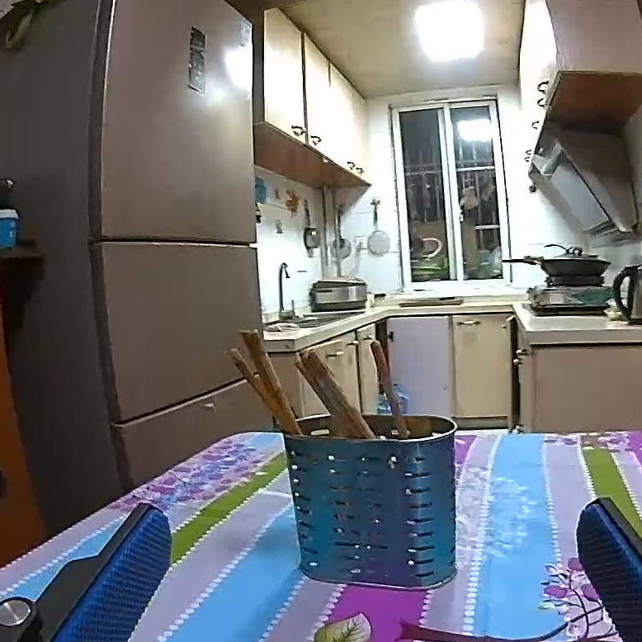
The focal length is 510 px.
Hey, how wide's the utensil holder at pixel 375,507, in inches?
~5.5 in
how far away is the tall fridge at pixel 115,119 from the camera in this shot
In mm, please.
~818 mm
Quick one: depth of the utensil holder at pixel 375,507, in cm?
~40.4 cm
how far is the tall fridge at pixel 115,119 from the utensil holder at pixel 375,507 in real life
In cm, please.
~87.2 cm
